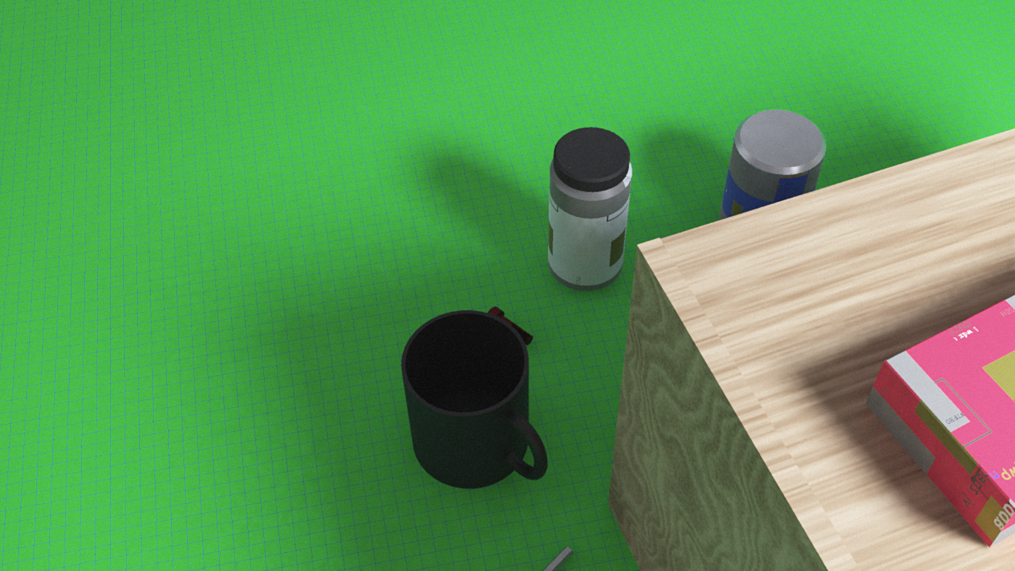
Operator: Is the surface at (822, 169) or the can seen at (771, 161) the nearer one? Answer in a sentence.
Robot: Of the surface at (822, 169) and the can seen at (771, 161), nearest the camera position is the can seen at (771, 161).
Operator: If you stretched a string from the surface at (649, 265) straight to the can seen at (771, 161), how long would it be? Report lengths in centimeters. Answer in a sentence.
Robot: Taking depth into account, the surface at (649, 265) and the can seen at (771, 161) are 35.0 cm apart.
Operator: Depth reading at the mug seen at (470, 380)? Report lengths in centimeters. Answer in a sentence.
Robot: The mug seen at (470, 380) has a depth from the camera of 94.0 cm.
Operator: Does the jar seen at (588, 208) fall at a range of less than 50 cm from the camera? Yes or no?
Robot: no
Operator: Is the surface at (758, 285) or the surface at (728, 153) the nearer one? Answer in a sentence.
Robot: In the comparison between the surface at (758, 285) and the surface at (728, 153), the closer to the camera is the surface at (758, 285).
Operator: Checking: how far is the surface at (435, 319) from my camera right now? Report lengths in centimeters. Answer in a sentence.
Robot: From where the picture was taken, the surface at (435, 319) is about 86.6 cm away.
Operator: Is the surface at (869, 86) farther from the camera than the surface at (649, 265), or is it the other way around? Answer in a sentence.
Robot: Between the surface at (869, 86) and the surface at (649, 265), the more distant from the lens is the surface at (869, 86).
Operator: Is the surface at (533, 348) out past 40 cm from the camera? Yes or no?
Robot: yes
